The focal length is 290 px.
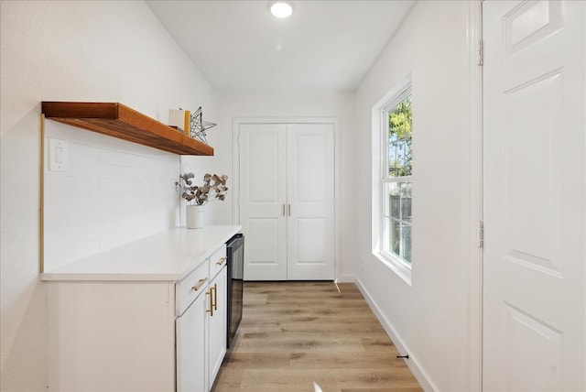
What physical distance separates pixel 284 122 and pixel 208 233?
7.08 feet

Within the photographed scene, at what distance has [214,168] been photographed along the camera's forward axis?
3730mm

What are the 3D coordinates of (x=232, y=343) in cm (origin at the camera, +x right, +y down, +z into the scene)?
(-48, 116, 230)

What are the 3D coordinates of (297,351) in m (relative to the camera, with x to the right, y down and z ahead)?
(0.03, 1.18, 2.21)

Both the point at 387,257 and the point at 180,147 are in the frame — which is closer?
the point at 180,147

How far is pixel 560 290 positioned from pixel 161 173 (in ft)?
7.44

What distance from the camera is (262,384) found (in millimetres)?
1854

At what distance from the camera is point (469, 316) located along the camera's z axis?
4.43 ft

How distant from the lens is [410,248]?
2.30m

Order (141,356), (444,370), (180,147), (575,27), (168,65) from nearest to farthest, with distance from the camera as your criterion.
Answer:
(575,27)
(141,356)
(444,370)
(180,147)
(168,65)

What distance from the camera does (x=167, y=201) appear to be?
7.45 feet

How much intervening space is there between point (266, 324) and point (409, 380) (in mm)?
1256

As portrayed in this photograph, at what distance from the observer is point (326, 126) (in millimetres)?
3840

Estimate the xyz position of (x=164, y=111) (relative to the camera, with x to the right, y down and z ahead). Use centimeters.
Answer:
(-99, -65, 223)

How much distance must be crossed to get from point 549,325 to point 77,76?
2.10 metres

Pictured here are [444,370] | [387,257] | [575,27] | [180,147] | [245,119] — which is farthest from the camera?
[245,119]

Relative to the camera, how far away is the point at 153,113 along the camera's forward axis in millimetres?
2055

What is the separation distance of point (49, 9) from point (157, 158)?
3.45ft

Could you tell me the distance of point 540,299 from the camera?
99cm

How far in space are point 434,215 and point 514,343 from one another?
0.74 meters

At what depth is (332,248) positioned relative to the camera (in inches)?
153

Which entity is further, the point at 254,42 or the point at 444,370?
the point at 254,42

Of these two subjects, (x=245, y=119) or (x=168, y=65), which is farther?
(x=245, y=119)
